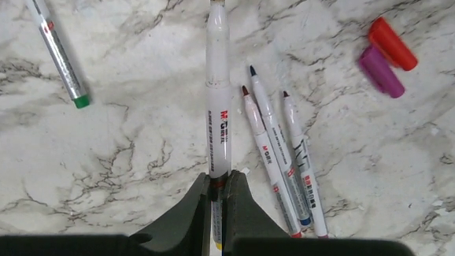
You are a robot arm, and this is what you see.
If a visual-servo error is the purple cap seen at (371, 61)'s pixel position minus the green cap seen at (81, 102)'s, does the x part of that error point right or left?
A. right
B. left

A

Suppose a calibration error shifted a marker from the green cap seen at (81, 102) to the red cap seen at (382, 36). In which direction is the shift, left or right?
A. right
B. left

A

